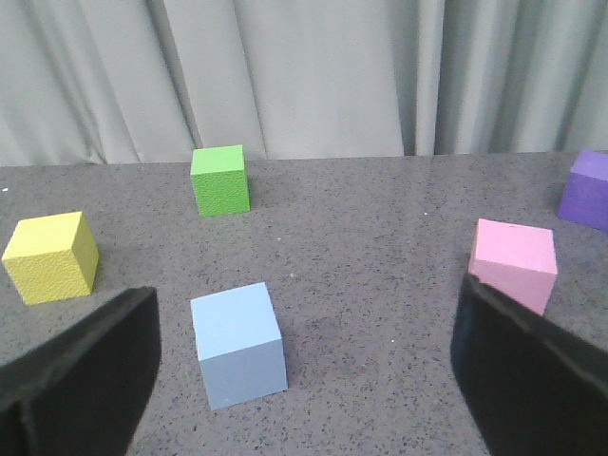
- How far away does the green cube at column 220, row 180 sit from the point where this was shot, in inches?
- Somewhere near 21.1 inches.
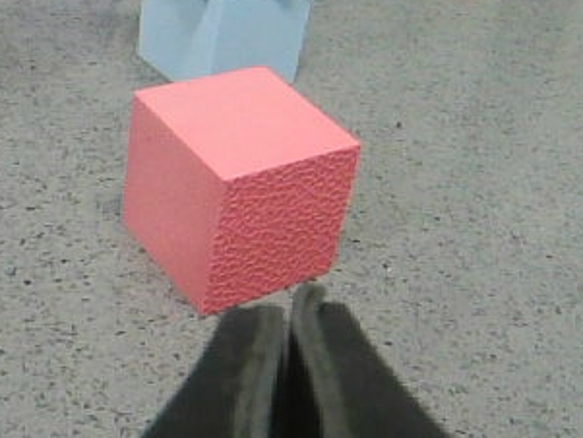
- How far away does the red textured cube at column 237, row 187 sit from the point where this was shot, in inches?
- Somewhere near 12.3 inches.
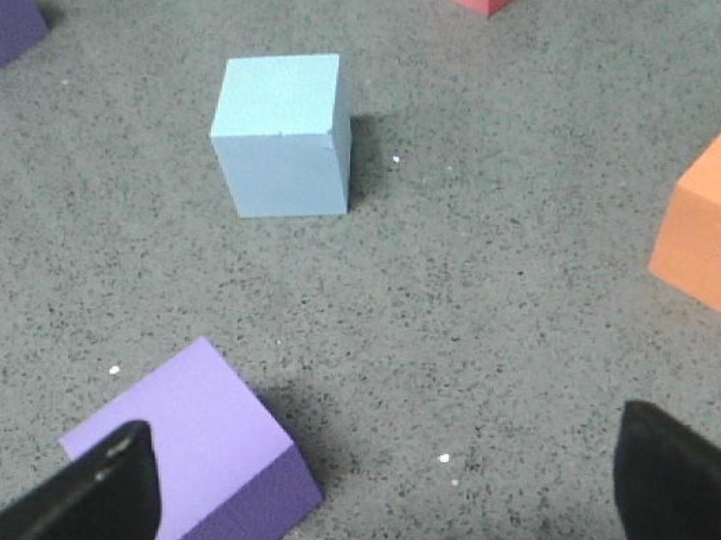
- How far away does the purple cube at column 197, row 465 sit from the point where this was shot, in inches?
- Somewhere near 9.2 inches.
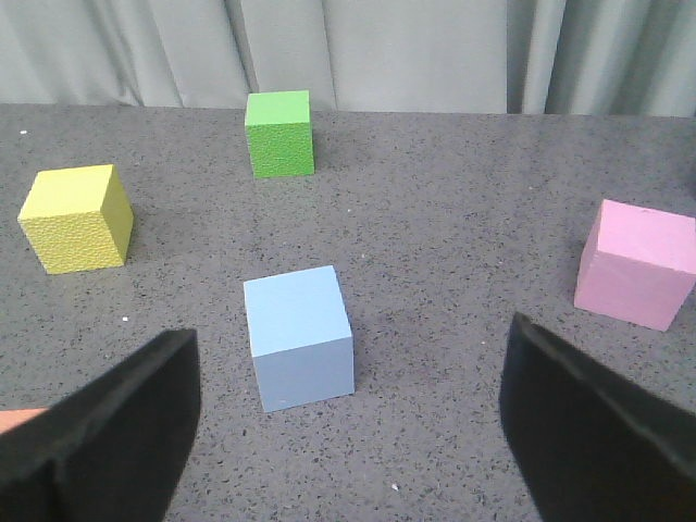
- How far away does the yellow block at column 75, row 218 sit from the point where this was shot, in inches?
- Somewhere near 16.0 inches.
